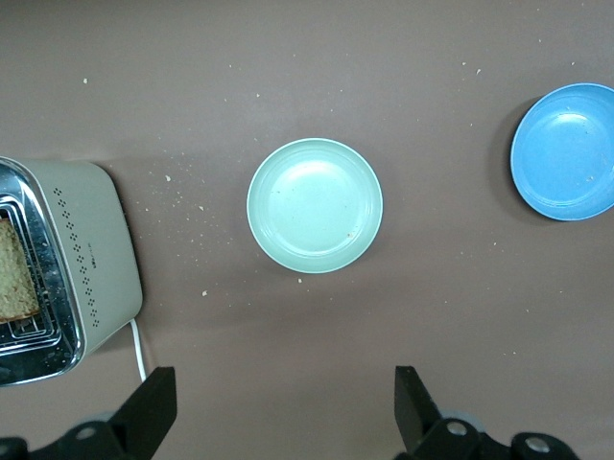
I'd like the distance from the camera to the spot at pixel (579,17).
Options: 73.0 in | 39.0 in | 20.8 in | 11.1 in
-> 20.8 in
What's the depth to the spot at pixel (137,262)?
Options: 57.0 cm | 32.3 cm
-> 57.0 cm
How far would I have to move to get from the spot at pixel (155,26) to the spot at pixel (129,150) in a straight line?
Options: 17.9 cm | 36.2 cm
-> 17.9 cm
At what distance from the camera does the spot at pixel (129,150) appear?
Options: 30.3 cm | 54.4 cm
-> 54.4 cm
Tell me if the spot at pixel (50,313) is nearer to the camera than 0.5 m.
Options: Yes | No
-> Yes
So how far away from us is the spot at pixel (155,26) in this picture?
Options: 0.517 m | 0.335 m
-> 0.517 m
